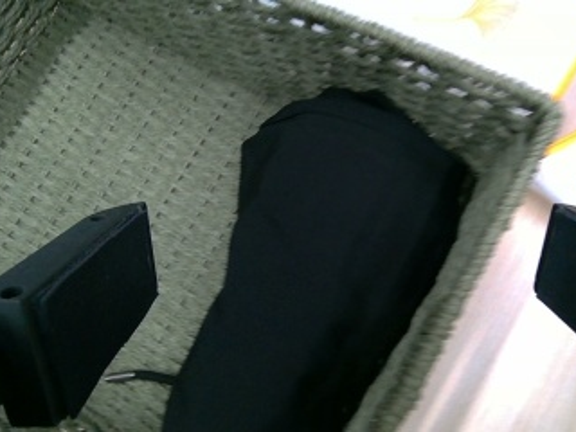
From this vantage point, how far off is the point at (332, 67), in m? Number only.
0.201
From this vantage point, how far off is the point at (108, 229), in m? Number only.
0.079
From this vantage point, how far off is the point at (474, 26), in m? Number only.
0.269
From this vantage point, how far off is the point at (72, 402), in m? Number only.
0.066
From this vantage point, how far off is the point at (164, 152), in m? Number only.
0.297
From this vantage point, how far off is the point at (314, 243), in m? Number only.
0.183
